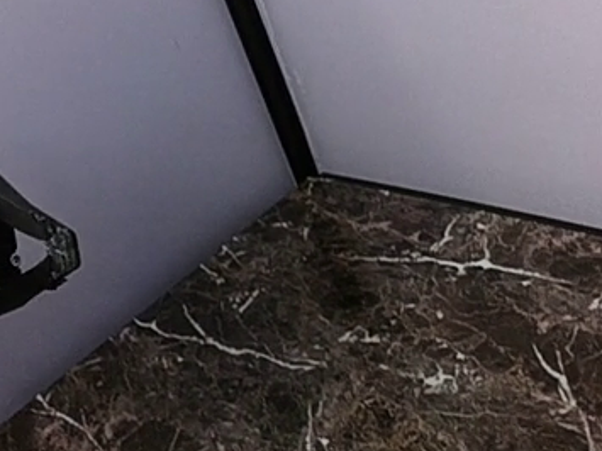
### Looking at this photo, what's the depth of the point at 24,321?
0.675 m

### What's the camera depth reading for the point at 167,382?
0.606 m

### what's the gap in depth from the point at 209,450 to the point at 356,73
0.236 m

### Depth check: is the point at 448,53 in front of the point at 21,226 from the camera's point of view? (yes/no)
no

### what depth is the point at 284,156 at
0.928 m

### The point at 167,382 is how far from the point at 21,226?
0.431 m

